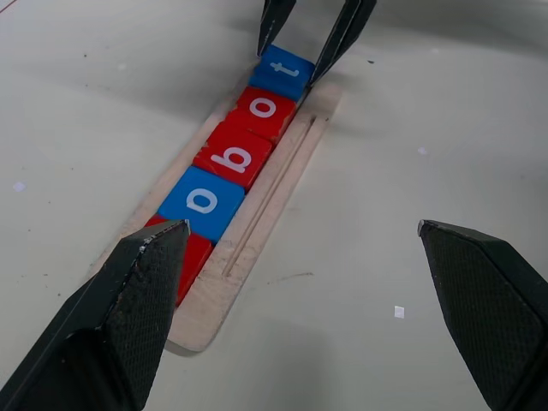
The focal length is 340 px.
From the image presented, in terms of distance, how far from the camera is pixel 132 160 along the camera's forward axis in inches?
6.68

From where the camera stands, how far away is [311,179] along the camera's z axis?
17.6 cm

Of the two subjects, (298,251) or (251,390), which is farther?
(298,251)

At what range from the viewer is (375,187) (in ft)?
0.579

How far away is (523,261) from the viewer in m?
0.068

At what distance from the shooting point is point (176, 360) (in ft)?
0.428

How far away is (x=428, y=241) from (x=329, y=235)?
6.8cm

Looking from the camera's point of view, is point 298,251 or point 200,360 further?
point 298,251

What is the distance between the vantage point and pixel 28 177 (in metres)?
0.157

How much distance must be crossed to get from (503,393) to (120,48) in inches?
9.24

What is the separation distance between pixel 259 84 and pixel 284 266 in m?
0.109

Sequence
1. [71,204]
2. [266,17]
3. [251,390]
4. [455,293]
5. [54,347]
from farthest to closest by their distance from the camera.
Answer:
[266,17]
[71,204]
[251,390]
[455,293]
[54,347]

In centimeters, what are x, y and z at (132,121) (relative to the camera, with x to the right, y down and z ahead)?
(-7.6, -4.6, 18.1)

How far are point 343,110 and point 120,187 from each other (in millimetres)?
130

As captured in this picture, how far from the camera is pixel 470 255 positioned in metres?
0.076

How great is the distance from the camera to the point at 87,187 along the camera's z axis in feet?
0.524

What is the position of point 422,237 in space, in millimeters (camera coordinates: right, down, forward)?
(44, 9, 100)

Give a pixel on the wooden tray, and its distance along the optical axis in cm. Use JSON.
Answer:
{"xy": [257, 224], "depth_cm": 15.8}
